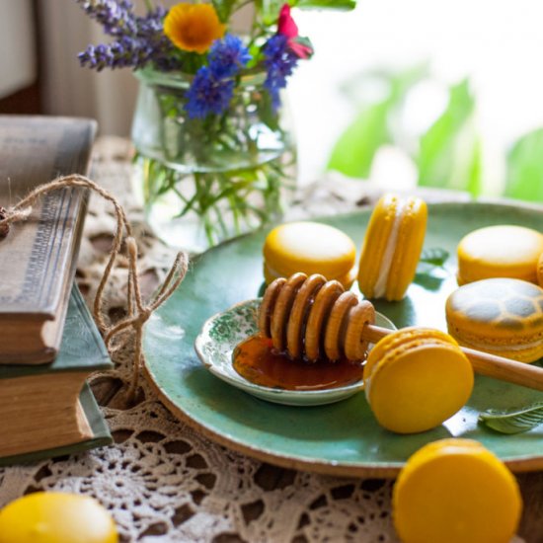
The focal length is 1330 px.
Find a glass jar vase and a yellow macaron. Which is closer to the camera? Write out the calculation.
Glass jar vase: at (209, 162), depth ≈ 71.9 cm
Yellow macaron: at (417, 379), depth ≈ 55.3 cm
Depths: 55.3 < 71.9
Closer to the camera: yellow macaron
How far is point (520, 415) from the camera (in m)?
0.583
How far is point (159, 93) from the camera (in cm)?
71.8
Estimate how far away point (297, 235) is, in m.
0.678
